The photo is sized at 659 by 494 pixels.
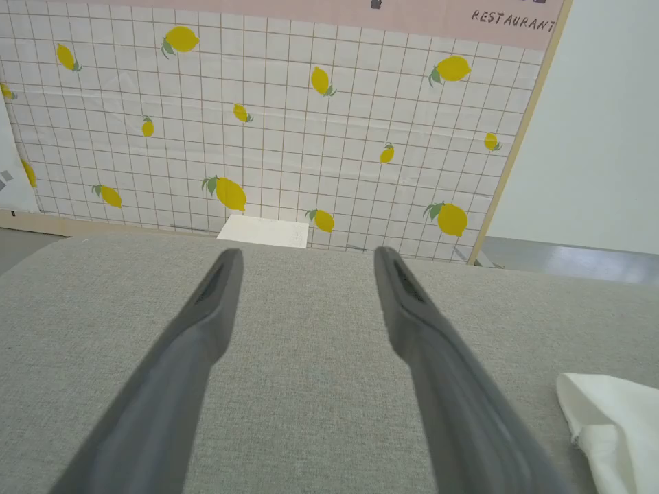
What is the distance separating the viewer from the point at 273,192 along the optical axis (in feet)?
2.886

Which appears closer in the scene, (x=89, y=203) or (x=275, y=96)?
(x=275, y=96)

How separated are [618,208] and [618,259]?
0.220 m

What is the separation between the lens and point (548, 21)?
0.696m

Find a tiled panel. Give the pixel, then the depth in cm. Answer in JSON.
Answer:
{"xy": [269, 136], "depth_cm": 80.5}

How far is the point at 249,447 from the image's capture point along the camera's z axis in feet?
0.643

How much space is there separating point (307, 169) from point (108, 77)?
1.693 feet

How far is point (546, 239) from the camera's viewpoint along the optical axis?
3.742ft

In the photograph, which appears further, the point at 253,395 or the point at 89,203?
the point at 89,203

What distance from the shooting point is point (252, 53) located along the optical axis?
2.323ft

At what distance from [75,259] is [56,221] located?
80.2 centimetres

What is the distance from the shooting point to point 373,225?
93.2 centimetres

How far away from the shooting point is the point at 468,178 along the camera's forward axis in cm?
86.3

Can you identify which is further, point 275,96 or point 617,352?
point 275,96

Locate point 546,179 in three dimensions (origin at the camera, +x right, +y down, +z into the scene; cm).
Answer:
(62.7, -19.8, 103.1)

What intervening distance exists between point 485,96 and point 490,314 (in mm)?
617

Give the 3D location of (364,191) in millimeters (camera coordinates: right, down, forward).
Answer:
(87, -146, 880)

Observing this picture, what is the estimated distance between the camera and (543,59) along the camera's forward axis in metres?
0.732
